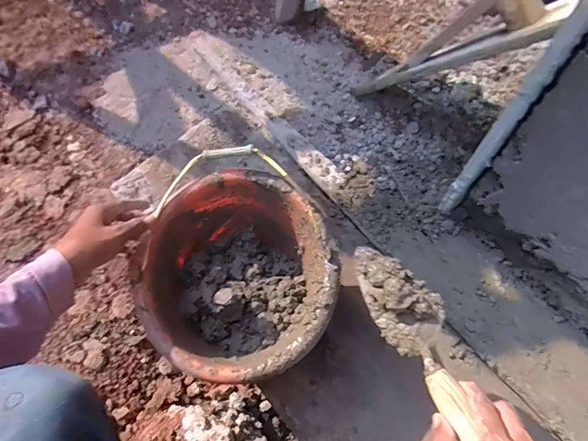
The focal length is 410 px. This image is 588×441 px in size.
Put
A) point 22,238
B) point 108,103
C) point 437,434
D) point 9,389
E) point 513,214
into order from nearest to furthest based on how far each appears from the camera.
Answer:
point 9,389, point 437,434, point 513,214, point 22,238, point 108,103

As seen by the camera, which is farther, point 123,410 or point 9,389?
point 123,410

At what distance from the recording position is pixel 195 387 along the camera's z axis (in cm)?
73.8

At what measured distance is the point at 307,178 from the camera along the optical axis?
33.56 inches

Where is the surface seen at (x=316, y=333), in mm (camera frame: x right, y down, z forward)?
(29, 147, 541)

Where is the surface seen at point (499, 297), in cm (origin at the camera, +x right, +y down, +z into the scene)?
(35.7, 13.5, 72.0)

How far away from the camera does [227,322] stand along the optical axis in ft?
2.093

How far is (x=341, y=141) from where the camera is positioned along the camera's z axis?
0.901 meters

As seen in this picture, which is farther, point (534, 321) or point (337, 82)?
point (337, 82)

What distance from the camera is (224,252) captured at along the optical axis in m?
0.714

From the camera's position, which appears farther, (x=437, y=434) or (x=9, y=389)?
(x=437, y=434)

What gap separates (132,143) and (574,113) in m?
0.777

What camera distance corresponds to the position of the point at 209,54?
0.946 metres

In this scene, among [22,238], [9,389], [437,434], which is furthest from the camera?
[22,238]

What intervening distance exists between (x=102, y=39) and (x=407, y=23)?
0.734 meters

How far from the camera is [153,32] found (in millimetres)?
1010

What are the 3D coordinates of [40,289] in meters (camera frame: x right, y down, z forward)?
(-0.277, 0.076, 0.453)

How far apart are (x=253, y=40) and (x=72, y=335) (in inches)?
29.57

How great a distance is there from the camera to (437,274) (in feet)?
2.410

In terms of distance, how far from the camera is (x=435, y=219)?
0.796m

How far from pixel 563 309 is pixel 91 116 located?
101.4cm

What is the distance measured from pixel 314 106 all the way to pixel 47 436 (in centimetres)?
76.3

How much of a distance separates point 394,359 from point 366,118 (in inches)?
19.99
